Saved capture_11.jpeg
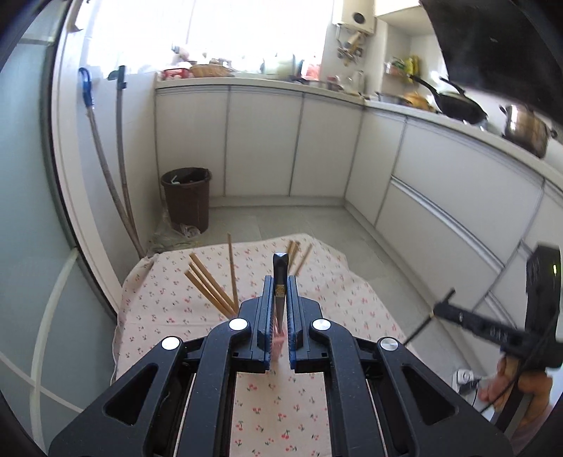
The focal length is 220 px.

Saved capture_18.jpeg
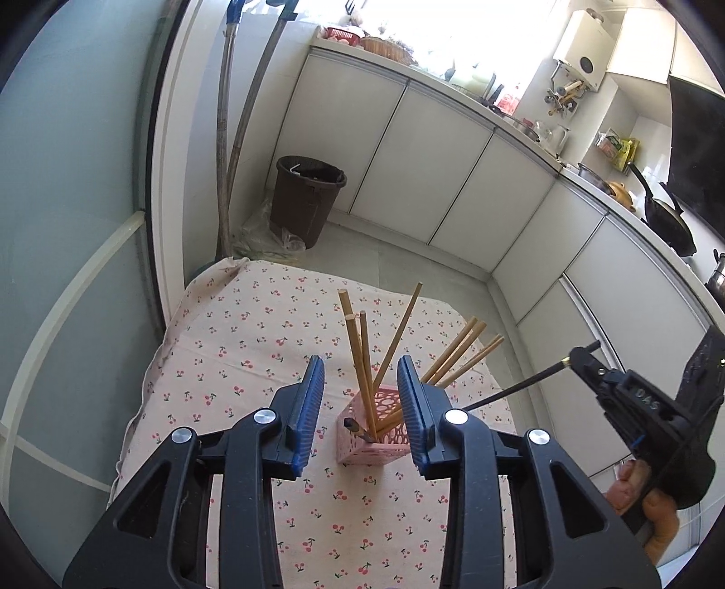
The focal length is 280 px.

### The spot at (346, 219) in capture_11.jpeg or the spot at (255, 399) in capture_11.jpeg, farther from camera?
spot at (346, 219) in capture_11.jpeg

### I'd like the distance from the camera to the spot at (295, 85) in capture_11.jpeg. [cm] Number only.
97.0

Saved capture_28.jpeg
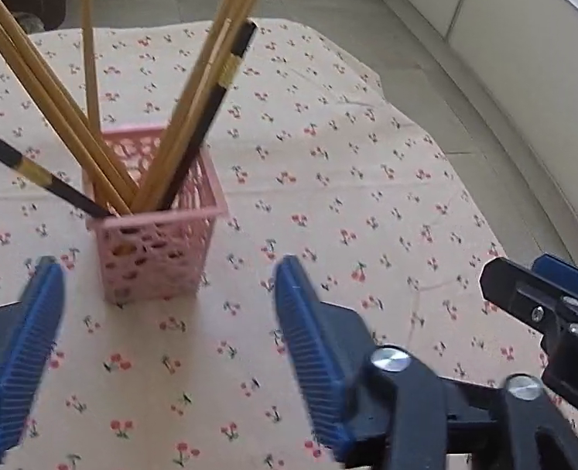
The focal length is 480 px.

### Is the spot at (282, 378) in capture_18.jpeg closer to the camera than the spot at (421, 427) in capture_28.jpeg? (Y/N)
N

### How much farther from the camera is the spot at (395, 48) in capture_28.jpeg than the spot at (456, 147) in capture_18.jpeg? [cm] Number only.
19.5

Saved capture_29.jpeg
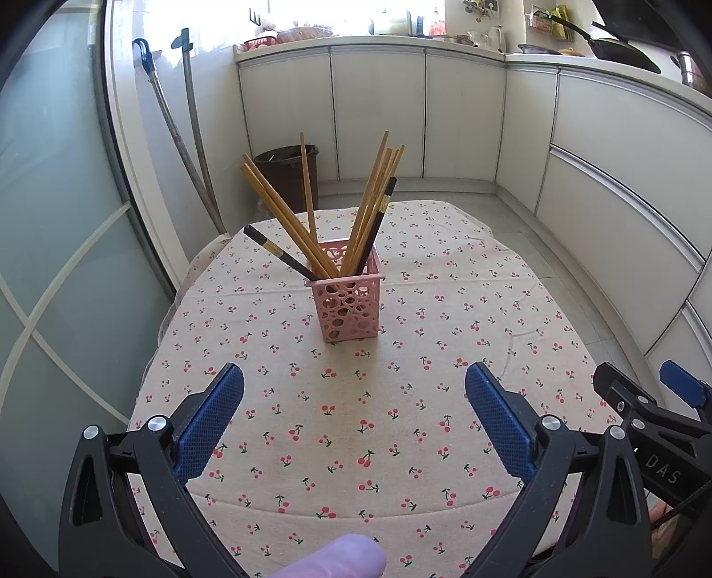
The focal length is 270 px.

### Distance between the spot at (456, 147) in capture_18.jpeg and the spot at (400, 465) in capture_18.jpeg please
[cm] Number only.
110.1

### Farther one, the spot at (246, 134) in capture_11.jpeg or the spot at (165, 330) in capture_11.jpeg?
spot at (246, 134) in capture_11.jpeg

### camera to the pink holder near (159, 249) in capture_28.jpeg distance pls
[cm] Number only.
27.3

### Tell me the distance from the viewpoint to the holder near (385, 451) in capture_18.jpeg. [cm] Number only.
26.2

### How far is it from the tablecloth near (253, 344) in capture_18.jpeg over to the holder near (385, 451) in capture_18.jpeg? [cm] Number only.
24.0

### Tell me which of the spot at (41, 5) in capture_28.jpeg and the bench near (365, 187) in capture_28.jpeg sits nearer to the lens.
bench near (365, 187) in capture_28.jpeg

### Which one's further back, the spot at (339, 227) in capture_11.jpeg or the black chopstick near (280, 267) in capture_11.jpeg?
spot at (339, 227) in capture_11.jpeg

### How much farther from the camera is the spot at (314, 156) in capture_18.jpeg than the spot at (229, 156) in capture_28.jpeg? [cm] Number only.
61.3

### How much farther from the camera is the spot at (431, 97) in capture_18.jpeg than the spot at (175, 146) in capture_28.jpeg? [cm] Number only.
57.0

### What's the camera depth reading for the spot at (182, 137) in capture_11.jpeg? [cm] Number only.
99.3

